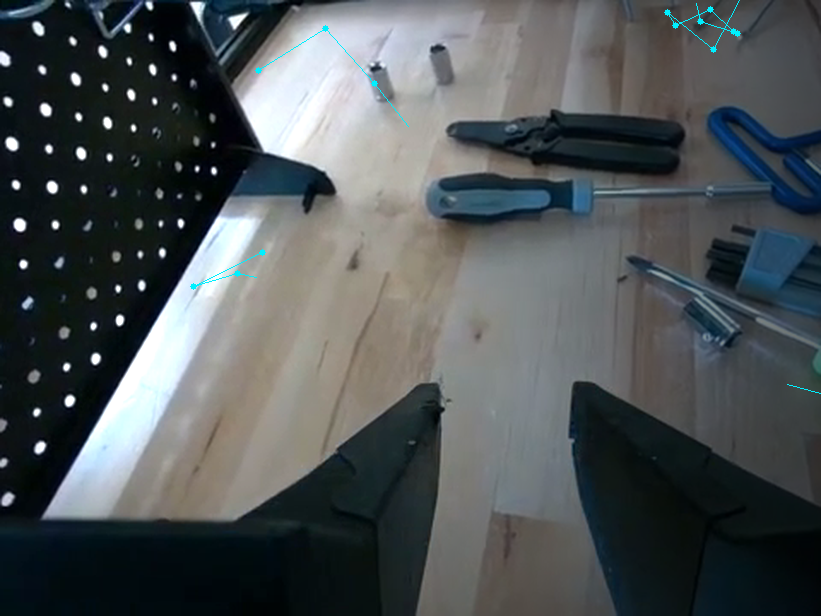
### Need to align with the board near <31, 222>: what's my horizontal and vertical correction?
8.4 inches to the left; 0.3 inches up

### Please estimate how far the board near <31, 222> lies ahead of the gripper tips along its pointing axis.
6.2 inches

